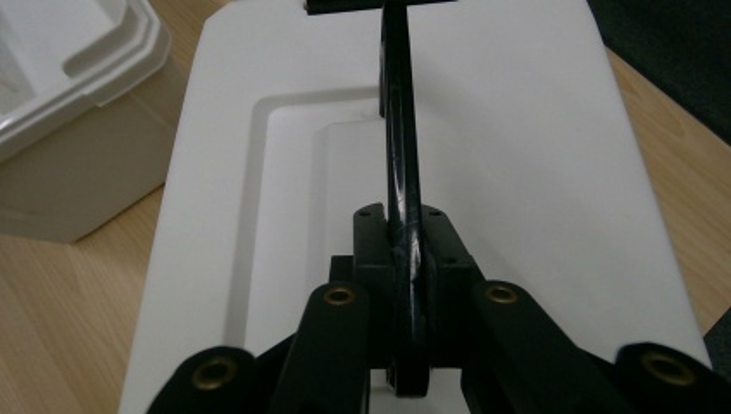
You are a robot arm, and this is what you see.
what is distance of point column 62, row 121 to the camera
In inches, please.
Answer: The depth is 7.7 inches.
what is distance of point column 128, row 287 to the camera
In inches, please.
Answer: The depth is 11.4 inches.
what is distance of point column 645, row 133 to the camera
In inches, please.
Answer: The depth is 12.2 inches.
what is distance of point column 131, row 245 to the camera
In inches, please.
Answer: The depth is 11.7 inches.
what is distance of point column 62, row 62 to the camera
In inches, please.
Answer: The depth is 7.1 inches.
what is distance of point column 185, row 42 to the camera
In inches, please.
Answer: The depth is 13.7 inches.
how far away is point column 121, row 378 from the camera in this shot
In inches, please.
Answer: About 10.7 inches from the camera.
